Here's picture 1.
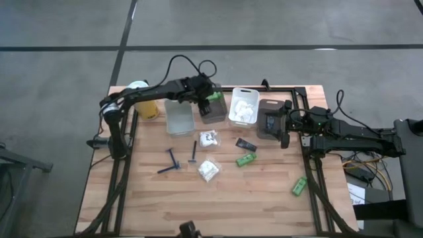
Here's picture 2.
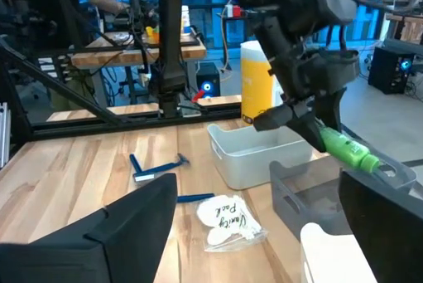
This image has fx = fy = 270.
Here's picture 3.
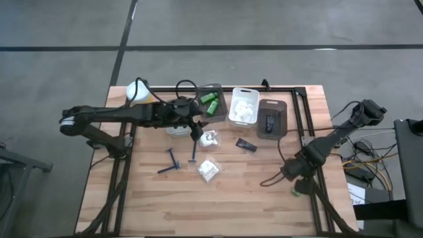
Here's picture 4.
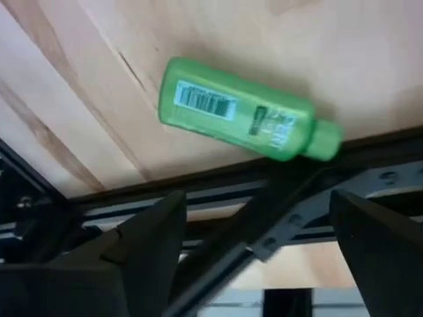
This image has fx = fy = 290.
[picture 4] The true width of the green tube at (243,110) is 36 mm.
